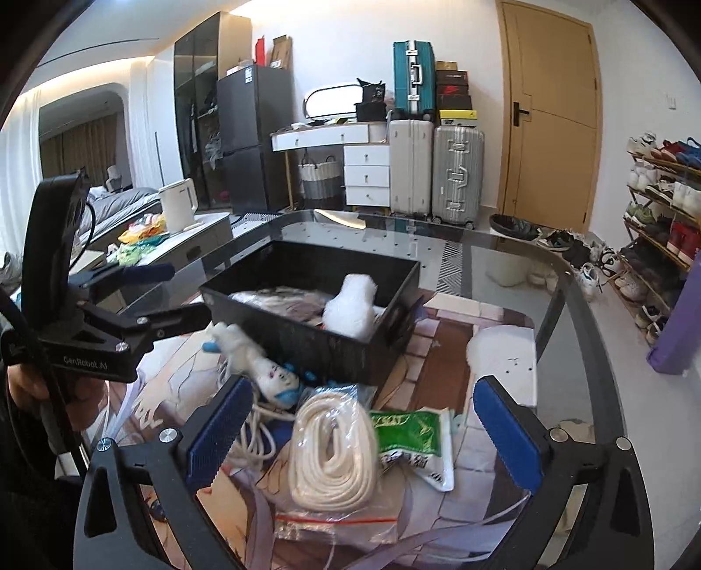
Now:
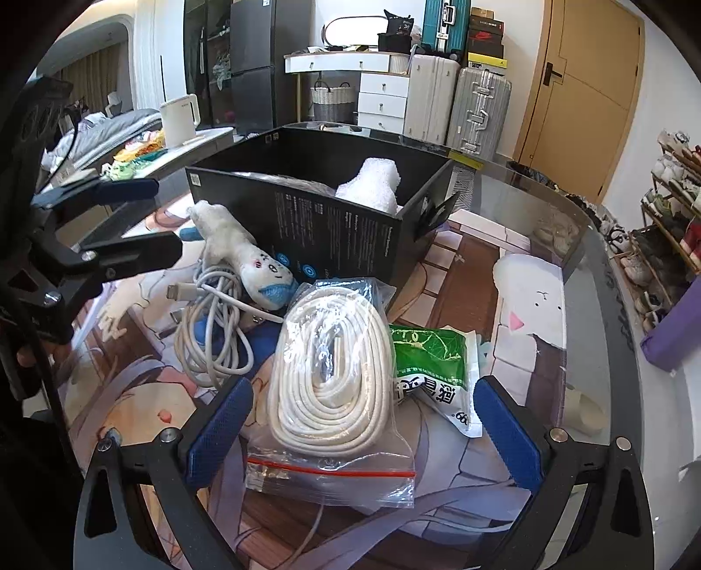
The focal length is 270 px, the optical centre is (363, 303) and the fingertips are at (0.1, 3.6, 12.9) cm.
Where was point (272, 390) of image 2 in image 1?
[291, 469]
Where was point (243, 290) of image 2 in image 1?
[261, 394]
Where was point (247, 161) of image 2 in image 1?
[247, 273]
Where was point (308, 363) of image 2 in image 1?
[315, 448]
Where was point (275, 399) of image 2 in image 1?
[293, 474]
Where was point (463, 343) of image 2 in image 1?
[437, 419]
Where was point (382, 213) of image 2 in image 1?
[356, 339]
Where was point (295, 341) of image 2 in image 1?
[305, 433]
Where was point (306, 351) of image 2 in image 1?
[313, 439]
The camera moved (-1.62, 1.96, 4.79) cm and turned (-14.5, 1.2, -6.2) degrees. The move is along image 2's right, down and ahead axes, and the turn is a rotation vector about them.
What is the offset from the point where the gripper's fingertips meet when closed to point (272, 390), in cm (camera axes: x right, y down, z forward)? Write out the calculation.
In image 1: (291, 469)
Lens distortion: too large to triangulate
Depth by eye: about 11.5 cm
Right of the camera: about -4.2 cm
Down from the camera: about 4.0 cm
From the fingertips = (right, down, depth) - fingertips = (-4.2, 4.0, 11.5) - (0.1, 3.6, 12.9) = (-4.3, 0.4, -1.4) cm
Is that point where the fingertips would close? maybe
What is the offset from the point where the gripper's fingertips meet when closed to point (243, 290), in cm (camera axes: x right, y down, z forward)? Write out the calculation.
In image 1: (261, 394)
Lens distortion: too large to triangulate
Depth by eye: about 15.3 cm
Right of the camera: about -7.3 cm
Down from the camera: about -0.8 cm
From the fingertips = (right, down, depth) - fingertips = (-7.3, -0.8, 15.3) - (0.1, 3.6, 12.9) = (-7.4, -4.4, 2.4) cm
Is that point where the fingertips would close? no
